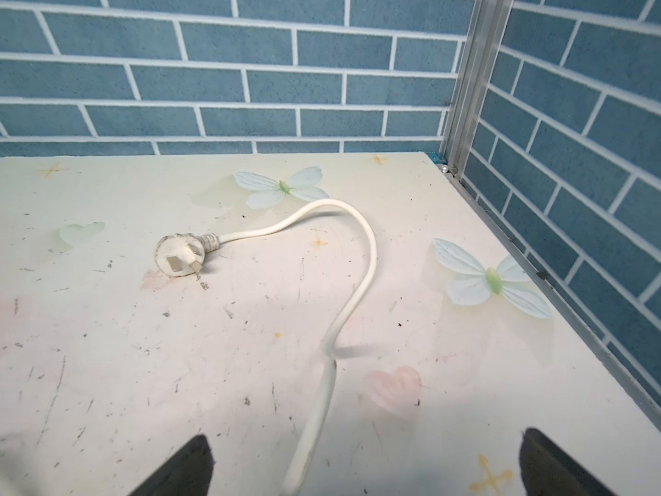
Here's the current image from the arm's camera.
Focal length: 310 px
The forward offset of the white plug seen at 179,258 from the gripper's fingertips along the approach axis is 0.156 m.
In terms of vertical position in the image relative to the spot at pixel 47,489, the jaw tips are further up.
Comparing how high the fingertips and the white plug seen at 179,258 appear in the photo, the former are lower.
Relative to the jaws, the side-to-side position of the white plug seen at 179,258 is 0.136 m to the left.
